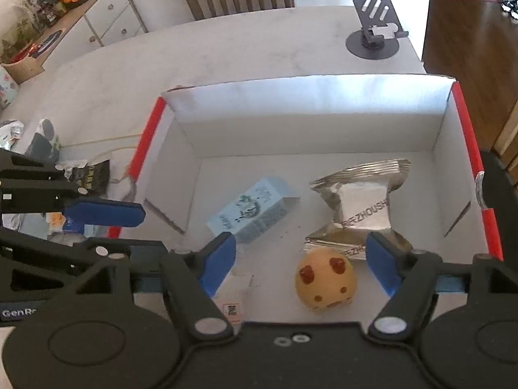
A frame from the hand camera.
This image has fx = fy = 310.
Of the dark packet at pixel (90, 176) and the yellow squishy toy at pixel (326, 279), is the yellow squishy toy at pixel (326, 279) the one that isn't nearer the camera? Format: JSON
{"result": "no"}
If the hand sits mid-frame, which side of it, left or right, has less room to spare because of the phone stand at pixel (376, 26)? Format: JSON
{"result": "right"}
Reading the picture upward from its lower edge, which comes last, the dark packet at pixel (90, 176) or the yellow squishy toy at pixel (326, 279)? Format: JSON
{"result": "the dark packet"}
